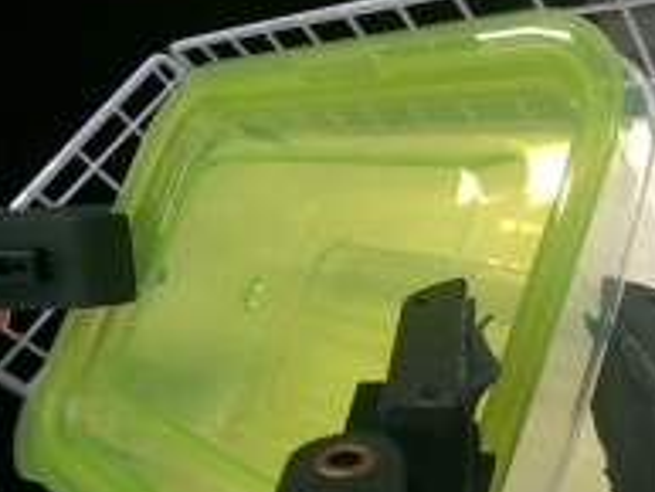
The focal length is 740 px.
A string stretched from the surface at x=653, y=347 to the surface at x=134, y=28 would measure 1115 millimetres.
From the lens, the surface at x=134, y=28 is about 1110 millimetres away.
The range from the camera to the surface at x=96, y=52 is 1100 millimetres.
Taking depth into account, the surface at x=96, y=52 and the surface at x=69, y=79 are 52 millimetres apart.
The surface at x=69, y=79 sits 1092 millimetres from the camera.
